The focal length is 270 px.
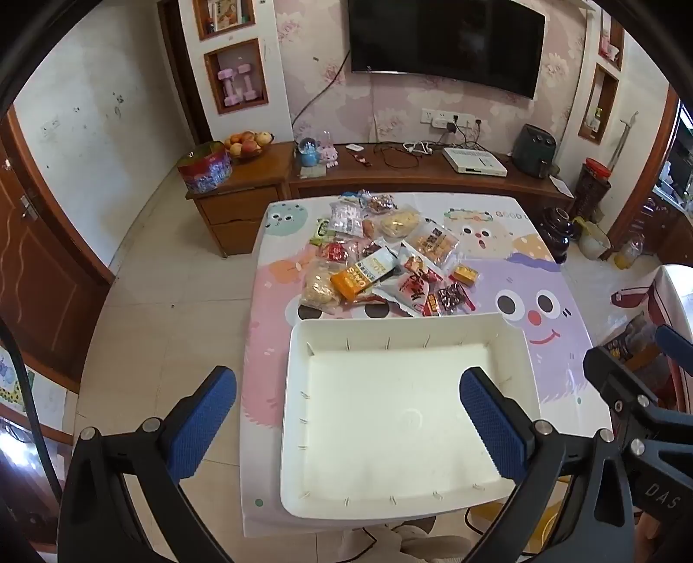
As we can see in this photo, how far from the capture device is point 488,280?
0.46 meters

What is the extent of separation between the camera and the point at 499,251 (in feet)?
1.62

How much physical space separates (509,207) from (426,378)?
1.692 feet

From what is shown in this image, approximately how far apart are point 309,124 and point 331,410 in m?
1.46

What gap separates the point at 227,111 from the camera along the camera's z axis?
1.04m

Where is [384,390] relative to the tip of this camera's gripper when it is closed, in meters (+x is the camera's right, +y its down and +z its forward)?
(0.056, 0.104, 0.229)

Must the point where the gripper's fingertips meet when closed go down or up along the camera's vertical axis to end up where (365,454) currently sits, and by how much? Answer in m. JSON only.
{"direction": "down", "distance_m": 0.180}

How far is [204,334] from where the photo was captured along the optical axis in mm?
1152

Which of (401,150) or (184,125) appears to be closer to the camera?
(401,150)

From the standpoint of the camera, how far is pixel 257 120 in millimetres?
1121

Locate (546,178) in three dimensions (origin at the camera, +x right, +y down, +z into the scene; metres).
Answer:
(1.293, -0.737, 1.223)

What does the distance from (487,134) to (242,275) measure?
168.6 cm

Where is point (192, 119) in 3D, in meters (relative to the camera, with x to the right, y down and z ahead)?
(-1.644, -1.881, 2.066)

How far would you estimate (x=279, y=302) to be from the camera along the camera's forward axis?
1.496 feet

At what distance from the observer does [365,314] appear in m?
0.43

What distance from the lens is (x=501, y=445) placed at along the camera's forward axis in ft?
0.22

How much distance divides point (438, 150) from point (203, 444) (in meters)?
1.64

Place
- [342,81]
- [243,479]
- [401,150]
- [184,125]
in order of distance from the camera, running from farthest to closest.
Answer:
1. [184,125]
2. [401,150]
3. [342,81]
4. [243,479]

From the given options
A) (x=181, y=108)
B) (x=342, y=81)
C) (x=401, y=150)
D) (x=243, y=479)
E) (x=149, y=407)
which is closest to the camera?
(x=243, y=479)

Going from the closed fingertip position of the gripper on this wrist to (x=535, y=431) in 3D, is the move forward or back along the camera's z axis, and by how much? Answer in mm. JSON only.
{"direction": "back", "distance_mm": 70}

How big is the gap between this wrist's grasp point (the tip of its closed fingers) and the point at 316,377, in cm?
26.3

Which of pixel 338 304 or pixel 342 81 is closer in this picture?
pixel 338 304

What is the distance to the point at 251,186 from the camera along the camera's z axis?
1.04 meters

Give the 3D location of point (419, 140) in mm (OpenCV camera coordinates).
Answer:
(446, -916, 1363)

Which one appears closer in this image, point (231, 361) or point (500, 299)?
point (500, 299)

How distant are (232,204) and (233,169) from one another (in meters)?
0.18

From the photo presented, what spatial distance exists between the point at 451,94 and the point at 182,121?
2663 millimetres
